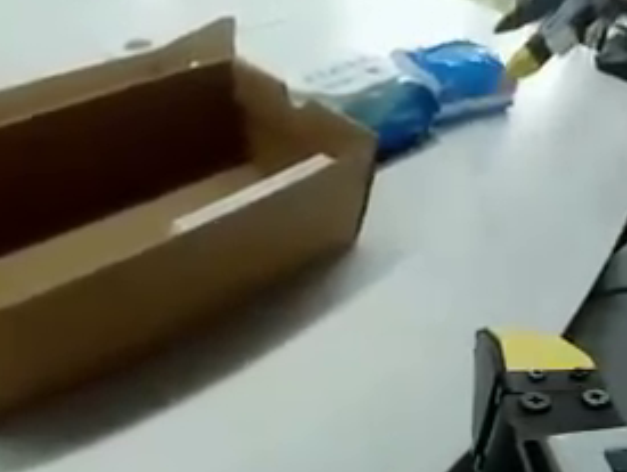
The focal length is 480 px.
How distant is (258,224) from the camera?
0.834ft

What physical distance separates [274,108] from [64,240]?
0.605 ft

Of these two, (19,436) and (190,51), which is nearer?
(19,436)

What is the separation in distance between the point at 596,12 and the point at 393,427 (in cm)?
41.6

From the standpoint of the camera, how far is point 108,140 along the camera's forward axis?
12.71 inches

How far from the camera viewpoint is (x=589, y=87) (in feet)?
2.061

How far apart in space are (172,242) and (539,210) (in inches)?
12.89

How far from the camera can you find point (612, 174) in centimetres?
45.8

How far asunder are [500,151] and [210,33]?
0.309 metres

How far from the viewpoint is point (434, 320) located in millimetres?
310

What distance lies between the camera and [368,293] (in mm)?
323

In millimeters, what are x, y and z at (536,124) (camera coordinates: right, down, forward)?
(270, -114, 521)

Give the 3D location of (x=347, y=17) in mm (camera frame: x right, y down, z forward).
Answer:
(67, -351, 737)

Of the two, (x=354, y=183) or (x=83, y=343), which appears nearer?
(x=83, y=343)

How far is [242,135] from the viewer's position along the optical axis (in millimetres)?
397

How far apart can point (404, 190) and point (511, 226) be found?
0.099 metres

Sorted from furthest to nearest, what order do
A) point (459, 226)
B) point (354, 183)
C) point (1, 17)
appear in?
1. point (1, 17)
2. point (459, 226)
3. point (354, 183)

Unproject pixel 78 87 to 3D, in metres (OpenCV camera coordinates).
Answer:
(-0.231, -0.143, 0.422)

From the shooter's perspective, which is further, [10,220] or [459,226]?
[459,226]

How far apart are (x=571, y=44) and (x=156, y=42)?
52.9 cm

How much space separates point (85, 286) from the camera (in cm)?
19.4

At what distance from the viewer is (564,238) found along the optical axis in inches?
14.94

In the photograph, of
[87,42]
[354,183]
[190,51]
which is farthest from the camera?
[87,42]
